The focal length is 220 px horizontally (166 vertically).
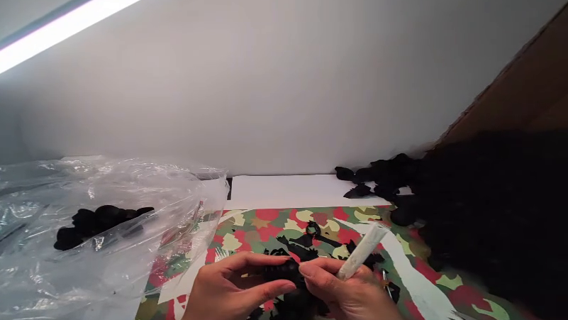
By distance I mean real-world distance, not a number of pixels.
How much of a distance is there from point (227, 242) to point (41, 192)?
354 mm

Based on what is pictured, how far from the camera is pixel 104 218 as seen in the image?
1.087ft

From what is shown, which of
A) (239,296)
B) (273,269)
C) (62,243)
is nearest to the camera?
(239,296)

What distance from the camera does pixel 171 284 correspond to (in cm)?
28.2

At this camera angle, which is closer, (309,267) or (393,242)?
(309,267)

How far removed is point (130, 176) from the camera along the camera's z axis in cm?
38.9

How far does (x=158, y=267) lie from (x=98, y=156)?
1.115ft

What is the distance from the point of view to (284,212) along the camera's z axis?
1.471 feet

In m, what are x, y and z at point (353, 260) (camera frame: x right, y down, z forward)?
(0.070, 0.137, 0.225)

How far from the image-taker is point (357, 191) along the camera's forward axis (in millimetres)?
513

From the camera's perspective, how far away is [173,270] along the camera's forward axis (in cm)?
30.1

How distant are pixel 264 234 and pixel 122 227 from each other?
24.8cm

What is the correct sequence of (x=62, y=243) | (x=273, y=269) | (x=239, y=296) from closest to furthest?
1. (x=239, y=296)
2. (x=273, y=269)
3. (x=62, y=243)

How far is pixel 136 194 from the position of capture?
349 millimetres

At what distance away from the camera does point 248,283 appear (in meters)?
0.231

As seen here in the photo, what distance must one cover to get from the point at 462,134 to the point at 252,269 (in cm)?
54.8

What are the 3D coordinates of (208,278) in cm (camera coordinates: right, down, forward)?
(-7.4, 15.7, 19.3)

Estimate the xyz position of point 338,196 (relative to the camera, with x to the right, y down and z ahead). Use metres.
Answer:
(0.117, 0.112, 0.510)

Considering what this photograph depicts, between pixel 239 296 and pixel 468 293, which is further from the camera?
pixel 468 293

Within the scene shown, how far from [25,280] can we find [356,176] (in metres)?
0.628

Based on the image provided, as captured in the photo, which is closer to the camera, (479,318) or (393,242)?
(479,318)

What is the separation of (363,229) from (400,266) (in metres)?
0.090

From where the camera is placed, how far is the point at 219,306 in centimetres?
17.7
